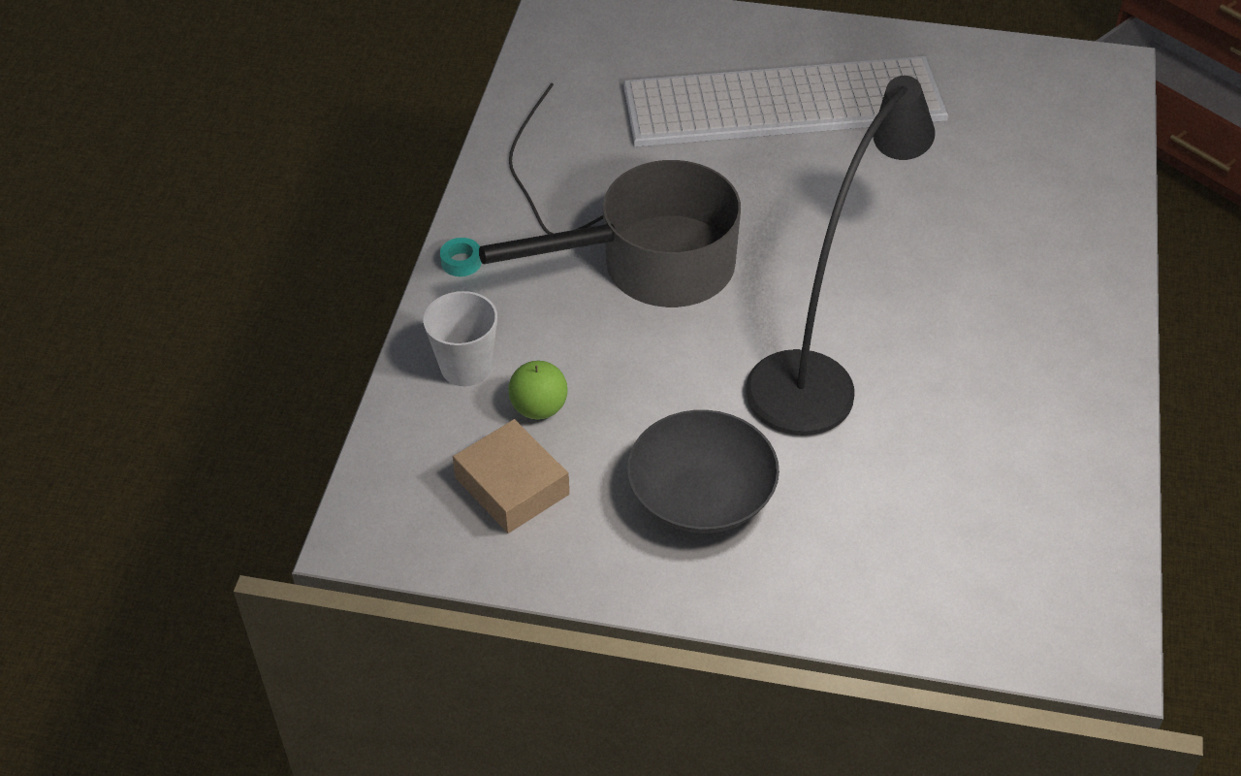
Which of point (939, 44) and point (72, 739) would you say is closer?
point (939, 44)

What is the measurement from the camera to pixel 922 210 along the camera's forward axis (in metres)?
2.19

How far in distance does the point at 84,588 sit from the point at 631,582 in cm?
146.4

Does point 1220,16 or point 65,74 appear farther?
point 65,74

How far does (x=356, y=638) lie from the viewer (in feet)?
5.57

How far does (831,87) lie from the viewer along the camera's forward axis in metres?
2.33

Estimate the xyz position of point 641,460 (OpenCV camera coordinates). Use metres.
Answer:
(0.023, 0.081, 1.878)

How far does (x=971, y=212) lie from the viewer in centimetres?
218.2

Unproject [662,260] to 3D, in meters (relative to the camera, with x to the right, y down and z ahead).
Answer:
(0.051, -0.154, 2.012)

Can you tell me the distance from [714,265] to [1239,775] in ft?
4.31

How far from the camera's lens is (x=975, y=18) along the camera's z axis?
12.983 ft

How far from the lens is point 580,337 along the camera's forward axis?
2.04 m

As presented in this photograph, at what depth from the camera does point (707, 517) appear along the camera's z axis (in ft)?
6.09

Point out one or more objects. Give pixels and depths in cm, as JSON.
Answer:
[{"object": "cup", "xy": [459, 328], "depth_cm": 200.6}]

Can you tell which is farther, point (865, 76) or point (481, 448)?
point (865, 76)

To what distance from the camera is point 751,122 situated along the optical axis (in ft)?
7.48

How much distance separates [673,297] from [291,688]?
2.159 ft

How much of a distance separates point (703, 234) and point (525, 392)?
38.2cm
